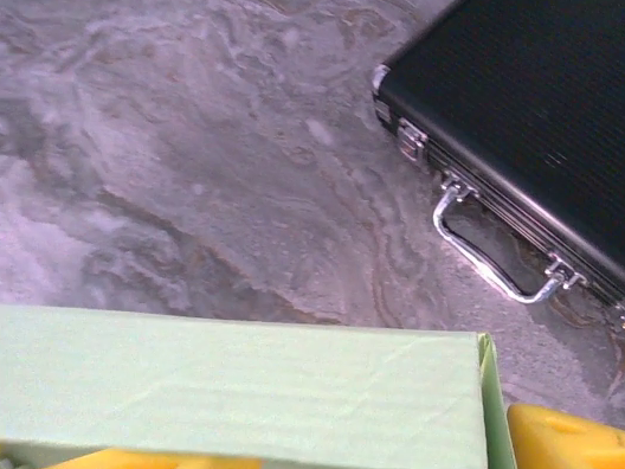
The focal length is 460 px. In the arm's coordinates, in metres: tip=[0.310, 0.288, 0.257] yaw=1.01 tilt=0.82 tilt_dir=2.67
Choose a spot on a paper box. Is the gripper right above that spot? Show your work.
Paper box: at (377, 426)
Going straight down, the gripper lands at: (382, 430)
Offset right in the image ≈ 0.002 m
Offset up in the image ≈ 0.000 m
Image right, in the arm's axes = (cos(yaw), sin(yaw)) = (cos(1.01), sin(1.01)) = (0.532, 0.847)
Image up, in the arm's axes = (-sin(yaw), cos(yaw)) = (-0.847, 0.532)
Move = offset right × image right + offset up × image up = 0.002 × (0.532, 0.847) + 0.000 × (-0.847, 0.532) = (0.001, 0.002) m
Goal = tip + move = (0.310, 0.288) + (0.001, 0.002) = (0.311, 0.290) m
Distance to move = √(0.001² + 0.002²) = 0.002 m
Lined up (within 0.02 m)? 0.002 < 0.02, so yes
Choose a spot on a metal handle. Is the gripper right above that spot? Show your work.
Metal handle: at (455, 192)
Going straight down, the gripper lands at: (382, 430)
Offset right in the image ≈ 0.037 m
Offset up in the image ≈ 0.165 m
Image right, in the arm's axes = (cos(yaw), sin(yaw)) = (cos(1.01), sin(1.01)) = (0.532, 0.847)
Image up, in the arm's axes = (-sin(yaw), cos(yaw)) = (-0.847, 0.532)
Move = offset right × image right + offset up × image up = 0.037 × (0.532, 0.847) + 0.165 × (-0.847, 0.532) = (-0.120, 0.119) m
Goal = tip + move = (0.310, 0.288) + (-0.120, 0.119) = (0.190, 0.407) m
Distance to move = √((-0.120)² + 0.119²) = 0.169 m
Lined up (within 0.02 m)? 0.169 ≥ 0.02, so no
